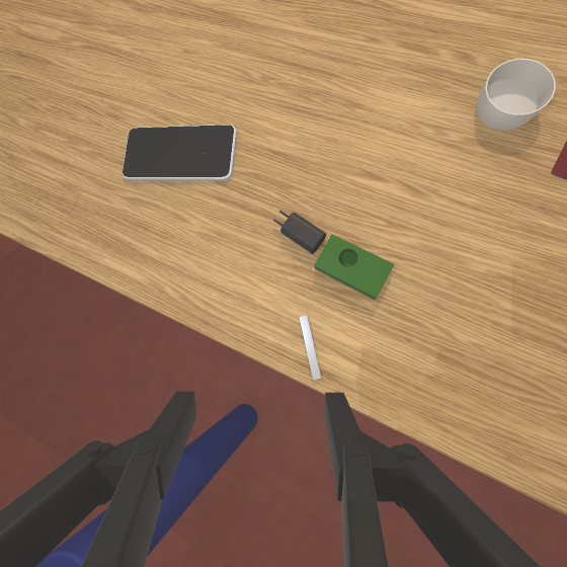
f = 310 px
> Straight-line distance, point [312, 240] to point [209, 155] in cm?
18.5 centimetres
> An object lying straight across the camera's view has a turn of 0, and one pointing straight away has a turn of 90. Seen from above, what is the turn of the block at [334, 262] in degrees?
30°
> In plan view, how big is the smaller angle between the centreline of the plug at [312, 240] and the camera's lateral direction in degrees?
37°
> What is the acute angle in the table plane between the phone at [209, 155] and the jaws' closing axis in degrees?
5°
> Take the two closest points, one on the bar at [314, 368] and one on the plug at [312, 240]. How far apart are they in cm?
7.2 centimetres
